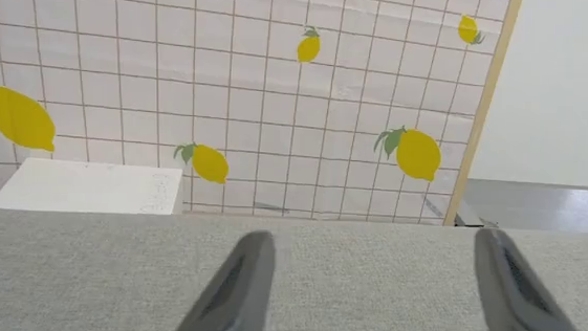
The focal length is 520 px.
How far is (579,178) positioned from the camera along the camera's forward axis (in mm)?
1123

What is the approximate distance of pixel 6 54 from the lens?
0.734m

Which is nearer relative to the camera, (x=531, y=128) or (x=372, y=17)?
(x=372, y=17)

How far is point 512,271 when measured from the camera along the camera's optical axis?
88 millimetres

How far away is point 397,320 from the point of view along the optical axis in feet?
0.761

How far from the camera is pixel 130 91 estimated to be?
2.520 feet

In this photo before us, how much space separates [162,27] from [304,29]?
192mm

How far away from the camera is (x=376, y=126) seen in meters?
0.820

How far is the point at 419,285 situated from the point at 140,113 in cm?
61.2

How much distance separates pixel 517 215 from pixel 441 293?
940mm

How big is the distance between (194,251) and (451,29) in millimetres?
617

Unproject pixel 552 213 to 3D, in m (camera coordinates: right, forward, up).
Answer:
(0.600, 1.121, -0.108)

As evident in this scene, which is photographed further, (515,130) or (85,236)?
(515,130)

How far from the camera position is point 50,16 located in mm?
715

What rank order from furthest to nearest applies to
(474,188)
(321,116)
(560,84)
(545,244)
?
(474,188) → (560,84) → (321,116) → (545,244)

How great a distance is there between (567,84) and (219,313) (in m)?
1.117

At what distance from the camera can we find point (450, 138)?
2.759 feet

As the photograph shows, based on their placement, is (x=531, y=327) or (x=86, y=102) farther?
(x=86, y=102)

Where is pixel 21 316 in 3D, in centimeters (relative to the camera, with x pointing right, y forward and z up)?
(-11.1, 21.7, -6.2)

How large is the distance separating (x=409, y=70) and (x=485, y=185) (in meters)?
0.476

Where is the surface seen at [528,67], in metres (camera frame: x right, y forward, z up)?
(0.469, 0.992, 0.198)

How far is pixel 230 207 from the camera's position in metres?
0.857

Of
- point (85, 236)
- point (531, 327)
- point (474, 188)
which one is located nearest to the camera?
point (531, 327)
